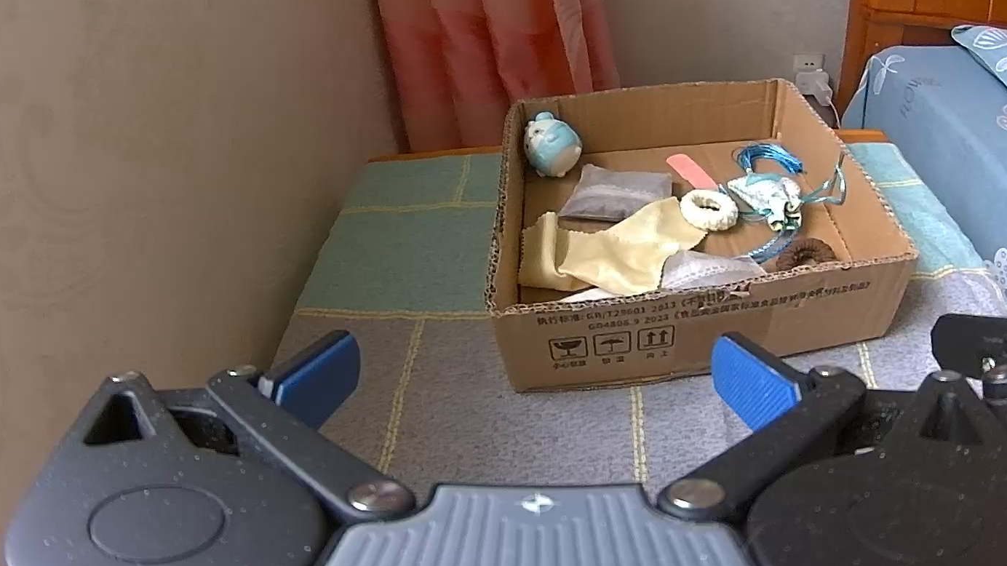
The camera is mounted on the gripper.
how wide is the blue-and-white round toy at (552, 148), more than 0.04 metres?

yes

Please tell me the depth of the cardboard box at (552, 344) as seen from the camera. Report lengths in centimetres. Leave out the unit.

28.9

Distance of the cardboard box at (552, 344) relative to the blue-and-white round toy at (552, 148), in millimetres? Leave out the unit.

200

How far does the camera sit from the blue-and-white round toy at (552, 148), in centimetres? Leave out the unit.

44.6

